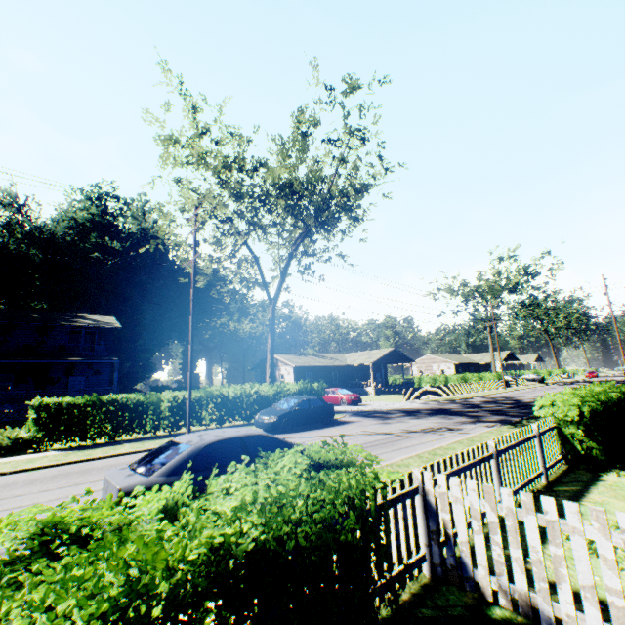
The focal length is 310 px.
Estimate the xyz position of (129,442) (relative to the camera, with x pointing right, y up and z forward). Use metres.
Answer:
(-8.55, -6.09, 14.59)

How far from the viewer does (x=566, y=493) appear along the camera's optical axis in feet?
21.6

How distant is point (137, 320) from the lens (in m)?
48.6

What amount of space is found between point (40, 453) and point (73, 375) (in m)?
20.3

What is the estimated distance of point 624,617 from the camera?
9.00ft

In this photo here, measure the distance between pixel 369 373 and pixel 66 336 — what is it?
40054 millimetres

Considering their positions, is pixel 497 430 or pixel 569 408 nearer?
pixel 569 408

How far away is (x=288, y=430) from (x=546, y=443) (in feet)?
37.0

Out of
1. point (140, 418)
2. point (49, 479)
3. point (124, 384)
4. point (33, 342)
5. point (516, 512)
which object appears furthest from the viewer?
point (124, 384)

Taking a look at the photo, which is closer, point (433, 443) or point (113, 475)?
point (113, 475)

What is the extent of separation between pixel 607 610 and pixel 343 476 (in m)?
3.34

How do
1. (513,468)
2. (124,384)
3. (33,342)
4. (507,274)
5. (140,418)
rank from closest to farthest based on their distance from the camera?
1. (513,468)
2. (140,418)
3. (33,342)
4. (124,384)
5. (507,274)

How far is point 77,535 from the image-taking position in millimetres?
2117

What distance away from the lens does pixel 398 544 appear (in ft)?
12.9

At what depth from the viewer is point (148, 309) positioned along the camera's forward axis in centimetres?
5397

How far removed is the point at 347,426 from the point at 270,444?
11525 mm

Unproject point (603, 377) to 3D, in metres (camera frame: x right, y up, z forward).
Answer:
(64.32, -14.38, 69.19)

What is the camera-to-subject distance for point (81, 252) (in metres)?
51.1

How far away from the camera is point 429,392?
3341 cm

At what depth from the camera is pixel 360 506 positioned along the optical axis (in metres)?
2.75

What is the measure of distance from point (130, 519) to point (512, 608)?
4.05 metres

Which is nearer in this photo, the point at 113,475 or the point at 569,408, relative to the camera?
the point at 113,475

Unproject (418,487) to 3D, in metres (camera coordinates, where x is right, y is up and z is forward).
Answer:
(1.46, -2.42, 4.32)
